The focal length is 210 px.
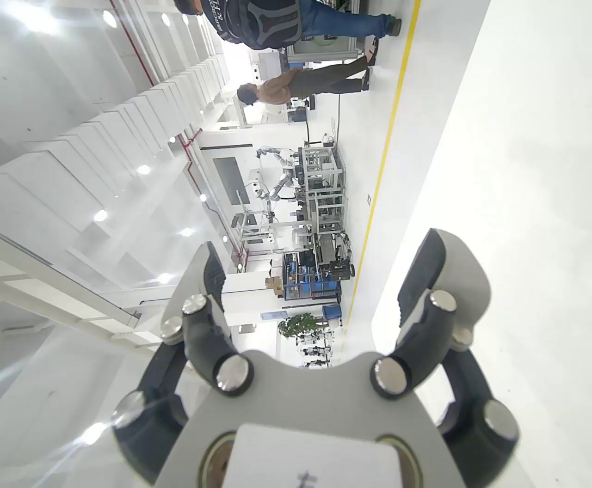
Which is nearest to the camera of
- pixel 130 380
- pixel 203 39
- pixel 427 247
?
pixel 427 247

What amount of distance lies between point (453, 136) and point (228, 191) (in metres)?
5.875

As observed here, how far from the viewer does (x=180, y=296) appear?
0.285 ft

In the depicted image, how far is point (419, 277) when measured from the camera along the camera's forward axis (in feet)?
0.298

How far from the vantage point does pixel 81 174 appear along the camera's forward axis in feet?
8.217

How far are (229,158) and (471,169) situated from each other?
19.714ft

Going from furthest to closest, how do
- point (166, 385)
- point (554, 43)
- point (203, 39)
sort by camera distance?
1. point (203, 39)
2. point (554, 43)
3. point (166, 385)

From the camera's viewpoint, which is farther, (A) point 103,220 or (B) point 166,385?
(A) point 103,220

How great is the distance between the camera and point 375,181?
253.1 cm

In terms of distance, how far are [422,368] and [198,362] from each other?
0.224 feet

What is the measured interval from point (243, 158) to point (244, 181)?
63.3 centimetres

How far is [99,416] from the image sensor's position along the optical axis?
3.259m

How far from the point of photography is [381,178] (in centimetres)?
237.1

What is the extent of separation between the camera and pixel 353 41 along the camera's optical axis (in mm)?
2346

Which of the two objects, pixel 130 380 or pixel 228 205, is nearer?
pixel 130 380

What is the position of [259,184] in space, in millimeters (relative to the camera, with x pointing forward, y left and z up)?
(5343, 1413, 1129)

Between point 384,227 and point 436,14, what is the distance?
5.714ft

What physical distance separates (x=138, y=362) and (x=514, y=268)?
20.498 feet

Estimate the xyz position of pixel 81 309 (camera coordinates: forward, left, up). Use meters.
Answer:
(3.061, 3.449, -1.215)

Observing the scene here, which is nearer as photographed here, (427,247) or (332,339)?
(427,247)

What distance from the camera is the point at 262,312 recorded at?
561.1 centimetres

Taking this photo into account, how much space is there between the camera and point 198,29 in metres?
4.779

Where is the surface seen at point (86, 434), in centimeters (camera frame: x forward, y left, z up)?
(295.0, 330.7, -301.0)
